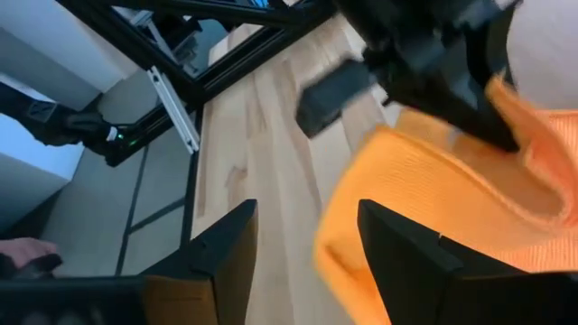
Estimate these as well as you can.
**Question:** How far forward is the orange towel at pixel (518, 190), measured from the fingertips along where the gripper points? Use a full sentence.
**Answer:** In the gripper's forward direction, the gap from the tips to the orange towel at pixel (518, 190) measures 0.070 meters.

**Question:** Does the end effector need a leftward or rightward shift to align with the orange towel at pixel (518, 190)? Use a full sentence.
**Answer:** For alignment with the orange towel at pixel (518, 190), the direction of travel is right.

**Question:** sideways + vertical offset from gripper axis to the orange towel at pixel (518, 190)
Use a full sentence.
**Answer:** To center the orange towel at pixel (518, 190) on the tool axis, the gripper moves 0.136 meters to the right and 0.025 meters down.

